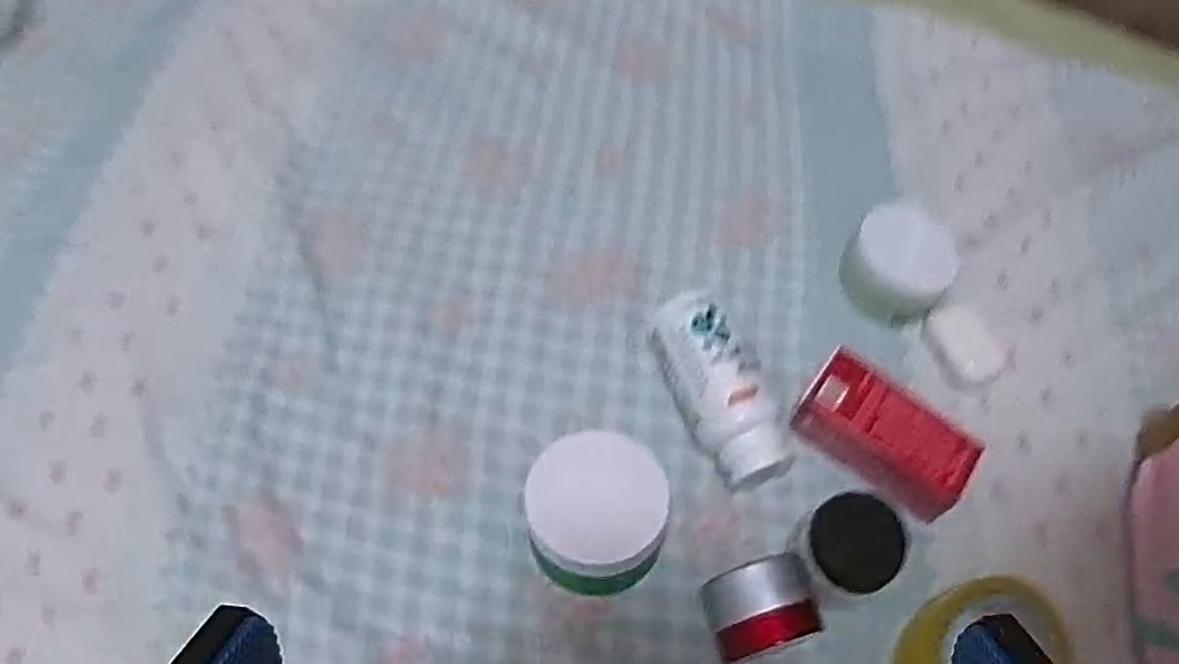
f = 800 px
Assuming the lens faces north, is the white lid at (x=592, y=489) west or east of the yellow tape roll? west
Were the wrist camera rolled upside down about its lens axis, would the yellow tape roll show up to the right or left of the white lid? left
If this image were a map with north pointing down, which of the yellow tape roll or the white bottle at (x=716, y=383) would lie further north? the yellow tape roll
